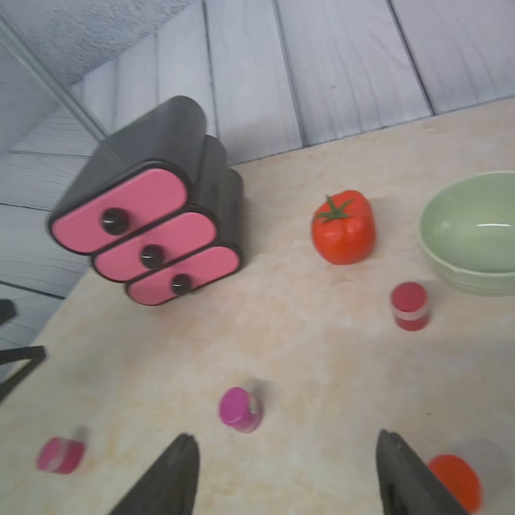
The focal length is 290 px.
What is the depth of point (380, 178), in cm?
41.4
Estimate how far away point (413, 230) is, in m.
0.340
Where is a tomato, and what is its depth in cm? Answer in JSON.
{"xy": [341, 220], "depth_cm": 31.0}
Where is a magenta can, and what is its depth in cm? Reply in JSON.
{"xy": [241, 410], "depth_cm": 26.1}
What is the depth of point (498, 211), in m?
0.272
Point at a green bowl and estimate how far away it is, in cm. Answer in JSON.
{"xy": [501, 226], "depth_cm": 27.4}
